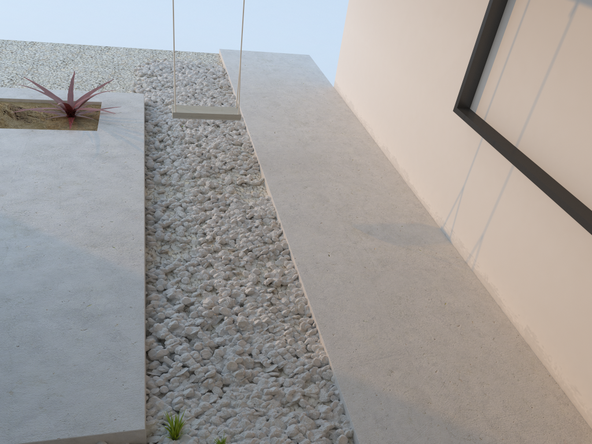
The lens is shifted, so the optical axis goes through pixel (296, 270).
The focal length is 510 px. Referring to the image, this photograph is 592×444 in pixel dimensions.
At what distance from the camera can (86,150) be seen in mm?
3521

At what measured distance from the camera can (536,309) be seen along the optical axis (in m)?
2.58

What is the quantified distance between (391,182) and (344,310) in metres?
1.54

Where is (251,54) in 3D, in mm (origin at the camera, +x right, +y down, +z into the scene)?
(-514, -2474, 5857)

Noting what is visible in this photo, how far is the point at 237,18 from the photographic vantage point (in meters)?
9.75

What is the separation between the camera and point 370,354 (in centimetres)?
245

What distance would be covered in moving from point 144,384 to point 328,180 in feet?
7.18

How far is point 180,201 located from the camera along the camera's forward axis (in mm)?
3321

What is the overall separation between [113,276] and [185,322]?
46cm

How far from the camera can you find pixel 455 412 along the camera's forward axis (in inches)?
88.6

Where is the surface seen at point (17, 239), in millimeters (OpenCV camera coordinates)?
(-1466, -164, 2688)

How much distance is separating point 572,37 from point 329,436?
2.05m

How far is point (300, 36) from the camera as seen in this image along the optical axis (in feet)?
30.6

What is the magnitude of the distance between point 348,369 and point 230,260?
3.22ft

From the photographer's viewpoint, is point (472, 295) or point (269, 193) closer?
point (472, 295)

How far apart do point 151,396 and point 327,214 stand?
68.4 inches

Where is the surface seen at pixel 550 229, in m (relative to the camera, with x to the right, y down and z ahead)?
(1.23, -0.20, 2.47)

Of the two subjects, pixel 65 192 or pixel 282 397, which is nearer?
pixel 282 397

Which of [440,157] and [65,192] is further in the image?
[440,157]

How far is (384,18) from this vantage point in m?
4.13

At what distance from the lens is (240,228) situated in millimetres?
3159

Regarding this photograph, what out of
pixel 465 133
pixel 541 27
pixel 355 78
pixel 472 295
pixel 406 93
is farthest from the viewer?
pixel 355 78

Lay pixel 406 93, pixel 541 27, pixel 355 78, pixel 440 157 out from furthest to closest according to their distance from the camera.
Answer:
pixel 355 78, pixel 406 93, pixel 440 157, pixel 541 27
